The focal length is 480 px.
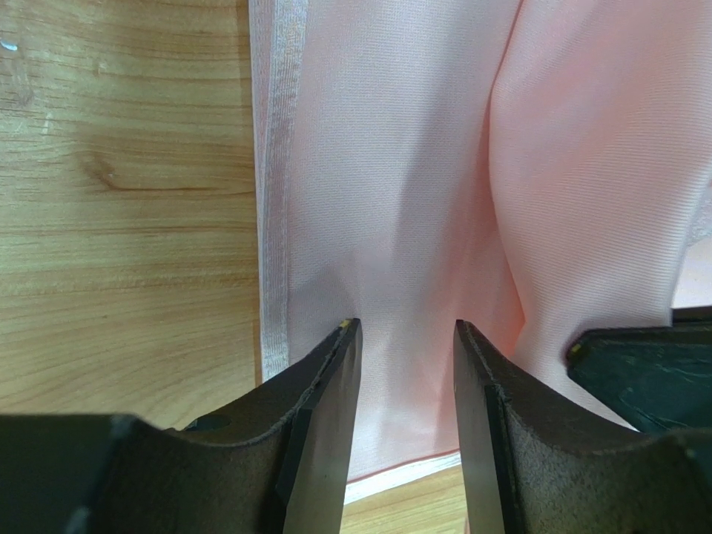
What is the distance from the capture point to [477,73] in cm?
13.2

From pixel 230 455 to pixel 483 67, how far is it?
124 millimetres

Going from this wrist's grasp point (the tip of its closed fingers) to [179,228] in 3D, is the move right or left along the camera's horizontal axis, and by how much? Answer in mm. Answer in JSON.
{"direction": "left", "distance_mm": 58}

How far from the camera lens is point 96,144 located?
0.354 feet

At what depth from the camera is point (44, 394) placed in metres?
0.128

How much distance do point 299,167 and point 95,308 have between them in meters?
0.060

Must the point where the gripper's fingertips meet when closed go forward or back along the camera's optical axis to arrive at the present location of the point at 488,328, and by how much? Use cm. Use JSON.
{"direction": "forward", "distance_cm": 2.8}

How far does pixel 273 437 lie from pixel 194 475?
22 mm

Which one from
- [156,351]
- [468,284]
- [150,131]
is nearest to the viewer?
[150,131]

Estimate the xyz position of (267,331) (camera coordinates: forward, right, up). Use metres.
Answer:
(0.143, -0.025, -0.019)

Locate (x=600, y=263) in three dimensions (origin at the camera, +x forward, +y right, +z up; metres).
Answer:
(0.109, 0.059, 0.001)

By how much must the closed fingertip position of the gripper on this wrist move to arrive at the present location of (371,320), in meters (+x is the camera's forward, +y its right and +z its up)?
(0.008, -0.010, 0.003)

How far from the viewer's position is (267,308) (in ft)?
0.459

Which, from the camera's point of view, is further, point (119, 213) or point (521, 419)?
point (119, 213)

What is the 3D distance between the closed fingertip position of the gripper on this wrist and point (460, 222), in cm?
3.9

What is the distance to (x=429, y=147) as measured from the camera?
0.136 m

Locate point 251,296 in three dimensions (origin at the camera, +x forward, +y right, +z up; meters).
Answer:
(0.137, -0.028, -0.008)

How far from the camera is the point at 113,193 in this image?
0.113 m

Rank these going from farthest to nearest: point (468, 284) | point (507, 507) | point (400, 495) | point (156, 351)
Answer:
1. point (400, 495)
2. point (468, 284)
3. point (156, 351)
4. point (507, 507)

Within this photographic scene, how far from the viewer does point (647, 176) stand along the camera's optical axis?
0.115 metres

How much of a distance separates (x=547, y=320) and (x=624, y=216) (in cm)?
3.2

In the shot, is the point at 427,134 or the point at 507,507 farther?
the point at 427,134

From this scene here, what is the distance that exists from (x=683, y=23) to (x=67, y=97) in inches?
6.44

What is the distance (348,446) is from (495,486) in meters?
0.052

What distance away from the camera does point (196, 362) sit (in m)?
0.140

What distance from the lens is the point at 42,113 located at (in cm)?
10.2

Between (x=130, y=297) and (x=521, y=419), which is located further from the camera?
(x=130, y=297)
